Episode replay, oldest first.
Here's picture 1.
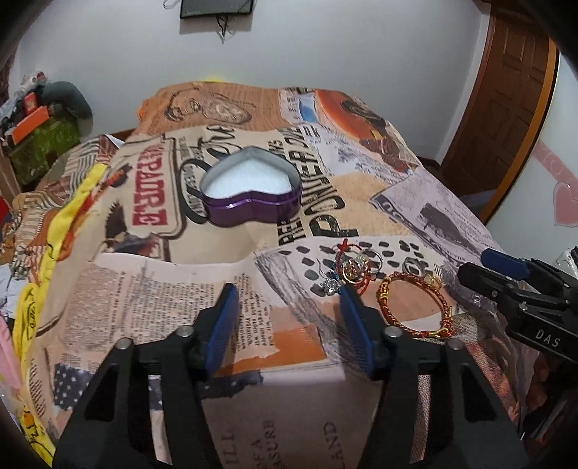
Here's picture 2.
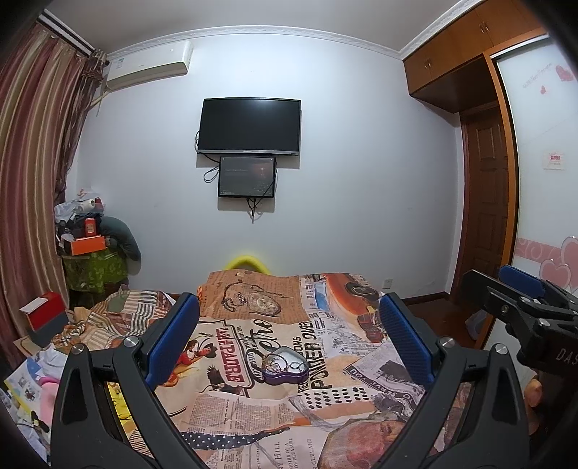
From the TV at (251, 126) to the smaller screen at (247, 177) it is 0.373 m.
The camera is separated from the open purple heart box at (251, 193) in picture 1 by 0.198 m.
